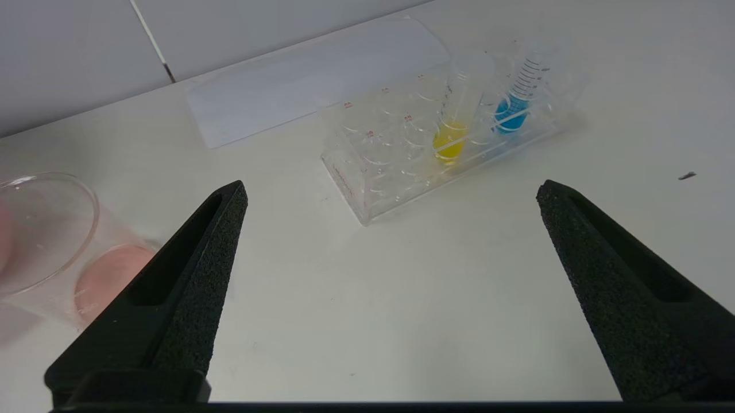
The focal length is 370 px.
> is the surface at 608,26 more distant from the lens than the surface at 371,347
Yes
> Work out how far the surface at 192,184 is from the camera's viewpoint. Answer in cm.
35.2 centimeters
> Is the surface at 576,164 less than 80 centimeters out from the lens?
Yes
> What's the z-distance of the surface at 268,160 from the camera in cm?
36.8 centimeters
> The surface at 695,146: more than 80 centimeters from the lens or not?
No
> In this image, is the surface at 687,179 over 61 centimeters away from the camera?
No
